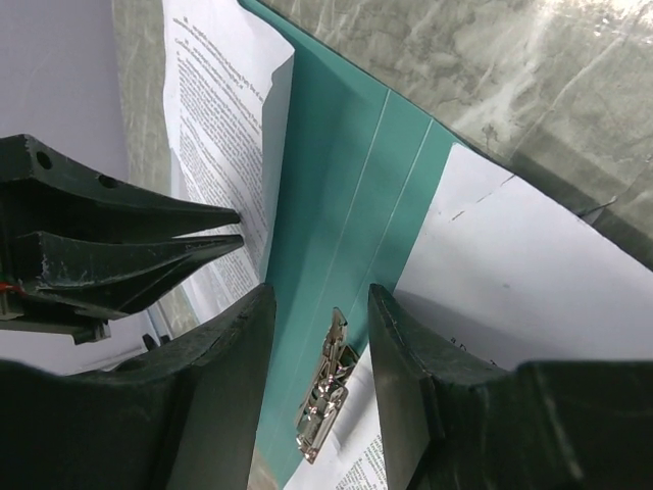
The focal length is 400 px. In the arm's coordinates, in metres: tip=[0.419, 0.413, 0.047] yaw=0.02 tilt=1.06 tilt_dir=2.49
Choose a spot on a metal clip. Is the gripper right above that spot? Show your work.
Metal clip: at (328, 392)
Spot straight below the gripper: (368, 279)
Offset right in the image ≈ -0.016 m
Offset up in the image ≈ -0.061 m
Image right, in the arm's axes = (cos(yaw), sin(yaw)) = (cos(0.02), sin(0.02)) = (1.000, 0.020)
Image up, in the arm's axes = (-sin(yaw), cos(yaw)) = (-0.020, 1.000)
Move = offset right × image right + offset up × image up = -0.016 × (1.000, 0.020) + (-0.061) × (-0.020, 1.000) = (-0.015, -0.061) m
Goal = tip + move = (0.419, 0.413) + (-0.015, -0.061) = (0.404, 0.352) m
Length of the move = √((-0.015)² + (-0.061)²) = 0.063 m
Lined up (within 0.02 m)? 0.063 ≥ 0.02, so no
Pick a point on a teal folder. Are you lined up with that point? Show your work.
Teal folder: at (365, 155)
Spot straight below the gripper: (368, 279)
Offset right in the image ≈ -0.002 m
Offset up in the image ≈ 0.049 m
Image right, in the arm's axes = (cos(yaw), sin(yaw)) = (cos(0.02), sin(0.02)) = (1.000, 0.020)
Image up, in the arm's axes = (-sin(yaw), cos(yaw)) = (-0.020, 1.000)
Move = offset right × image right + offset up × image up = -0.002 × (1.000, 0.020) + 0.049 × (-0.020, 1.000) = (-0.003, 0.049) m
Goal = tip + move = (0.419, 0.413) + (-0.003, 0.049) = (0.416, 0.462) m
Length of the move = √((-0.003)² + 0.049²) = 0.049 m
Lined up (within 0.02 m)? 0.049 ≥ 0.02, so no
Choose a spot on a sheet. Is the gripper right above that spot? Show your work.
Sheet: at (228, 60)
Spot straight below the gripper: (368, 279)
Offset right in the image ≈ -0.117 m
Offset up in the image ≈ 0.092 m
Image right, in the arm's axes = (cos(yaw), sin(yaw)) = (cos(0.02), sin(0.02)) = (1.000, 0.020)
Image up, in the arm's axes = (-sin(yaw), cos(yaw)) = (-0.020, 1.000)
Move = offset right × image right + offset up × image up = -0.117 × (1.000, 0.020) + 0.092 × (-0.020, 1.000) = (-0.119, 0.090) m
Goal = tip + move = (0.419, 0.413) + (-0.119, 0.090) = (0.300, 0.503) m
Length of the move = √((-0.119)² + 0.090²) = 0.149 m
Lined up (within 0.02 m)? 0.149 ≥ 0.02, so no
